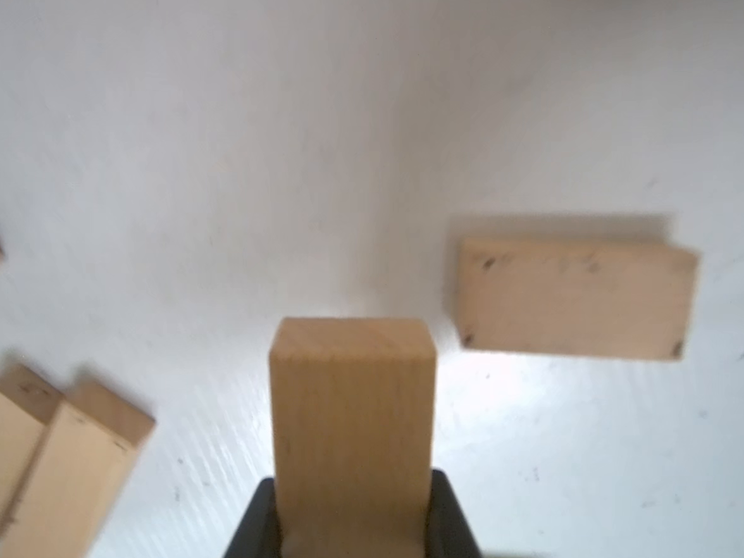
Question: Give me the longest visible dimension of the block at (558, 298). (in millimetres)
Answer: close to 61 millimeters

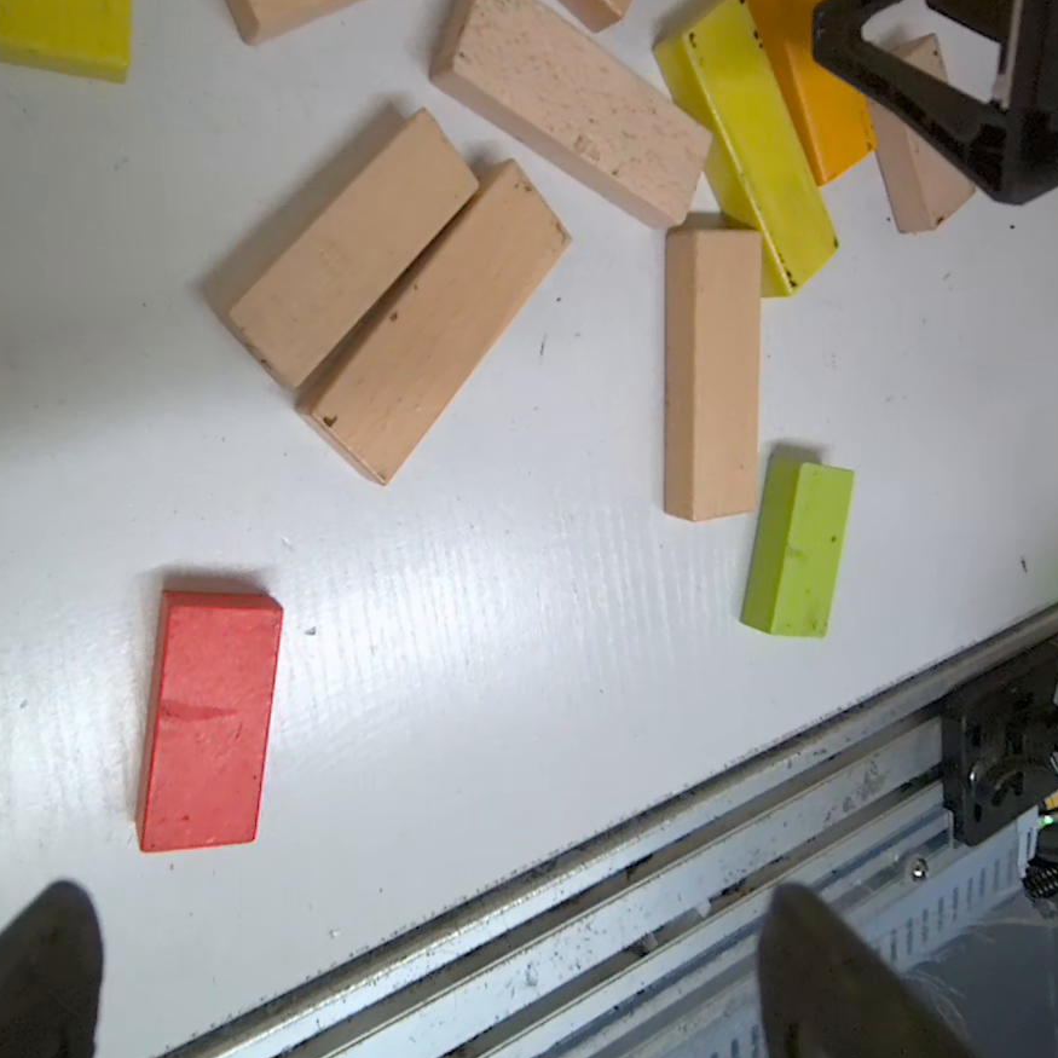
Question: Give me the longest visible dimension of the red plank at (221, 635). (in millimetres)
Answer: close to 61 millimeters

